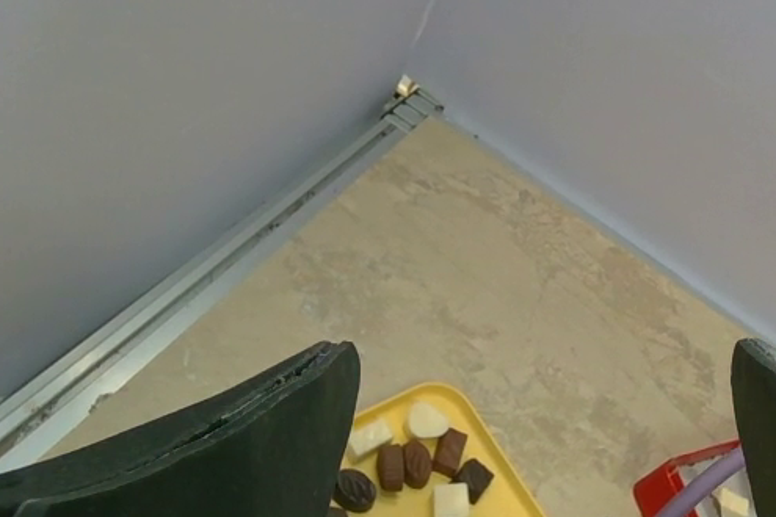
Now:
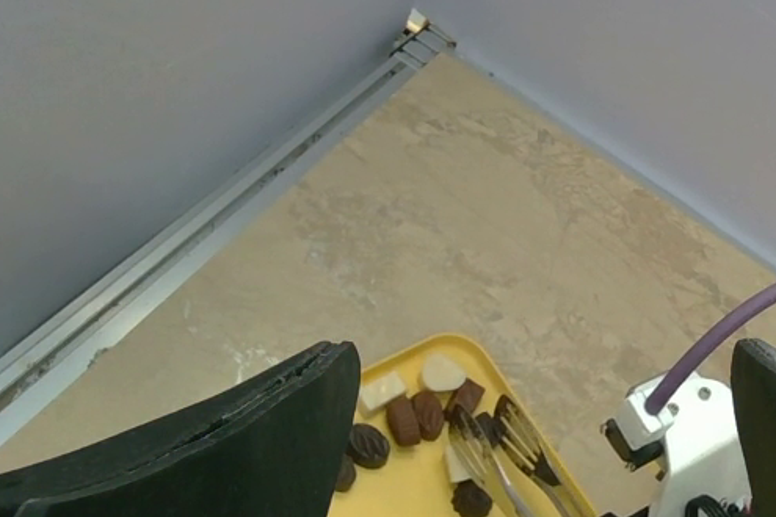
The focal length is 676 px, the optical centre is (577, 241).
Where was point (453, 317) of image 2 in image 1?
[438, 367]
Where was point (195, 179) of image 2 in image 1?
[196, 233]
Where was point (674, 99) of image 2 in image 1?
[648, 164]
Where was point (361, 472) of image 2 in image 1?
[349, 516]
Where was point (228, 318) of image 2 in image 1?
[224, 366]
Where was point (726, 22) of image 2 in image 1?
[695, 95]
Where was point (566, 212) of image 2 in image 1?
[545, 268]
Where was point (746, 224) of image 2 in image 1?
[715, 281]
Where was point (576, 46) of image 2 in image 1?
[556, 113]
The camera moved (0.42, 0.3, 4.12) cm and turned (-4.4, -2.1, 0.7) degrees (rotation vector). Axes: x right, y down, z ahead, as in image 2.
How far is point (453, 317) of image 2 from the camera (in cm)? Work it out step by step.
Match in image 1: (438, 367)
Lens distortion: small
Corrected for the turn = (438, 367) rotated by (4.4, 2.1, -0.7) degrees = (466, 315)
Parallax in x = 466 - 453 = 13 px
Pixels from centre = 466 - 577 = -111 px
Depth = (focal length · move right - pixels from centre · move ahead) / parallax = (676 · 0.42 - (-111) · 4.12) / 13 = (283.92 - (-457.32)) / 13 = 741.24 / 13 = 57.0 cm
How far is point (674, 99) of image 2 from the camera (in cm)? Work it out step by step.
Match in image 1: (648, 164)
Lens distortion: small
Corrected for the turn = (648, 164) rotated by (4.4, 2.1, -0.7) degrees = (673, 109)
Parallax in y = 109 - 99 = 10 px
Pixels from centre = 109 - 241 = -132 px
Depth = (focal length · move down - pixels from centre · move ahead) / parallax = (676 · 0.3 - (-132) · 4.12) / 10 = (202.8 - (-543.84)) / 10 = 746.64 / 10 = 74.7 cm
